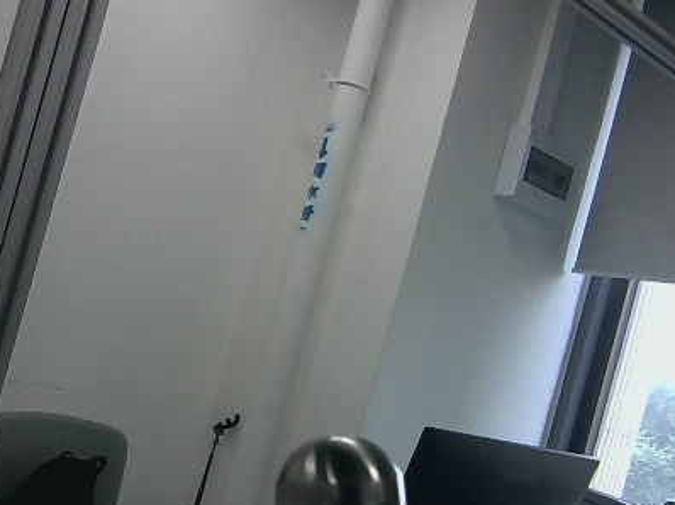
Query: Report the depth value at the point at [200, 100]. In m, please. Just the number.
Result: 2.936
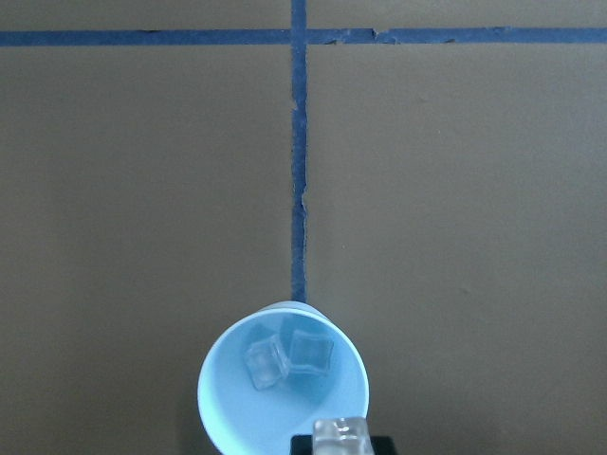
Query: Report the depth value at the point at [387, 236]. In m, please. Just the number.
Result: 0.280
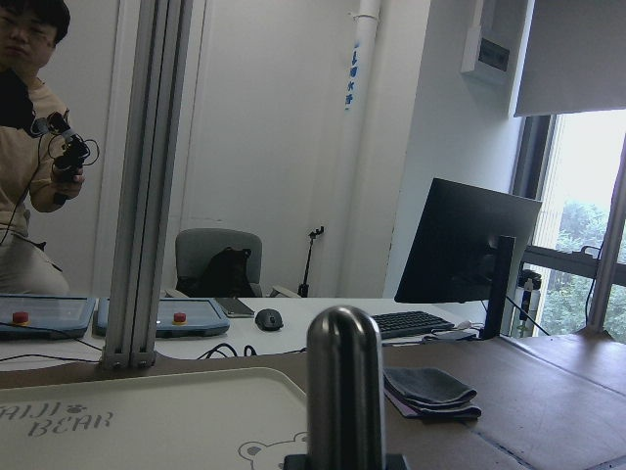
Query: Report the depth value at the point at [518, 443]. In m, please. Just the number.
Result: 0.582
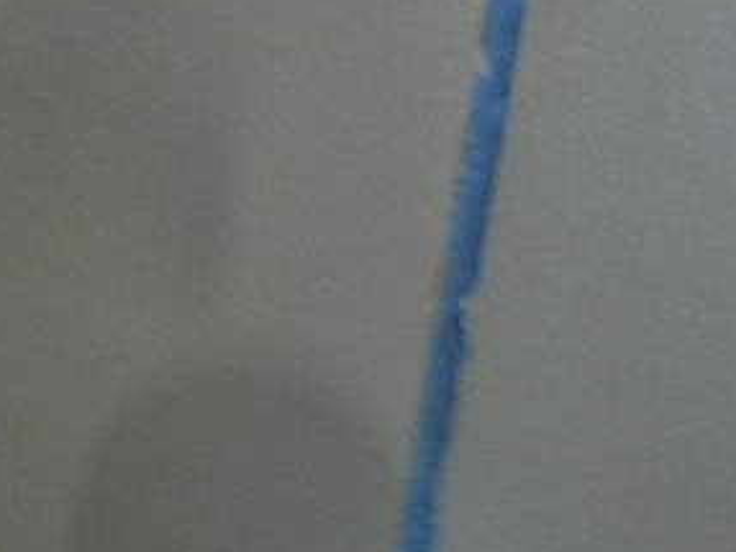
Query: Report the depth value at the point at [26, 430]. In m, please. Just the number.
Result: 0.273
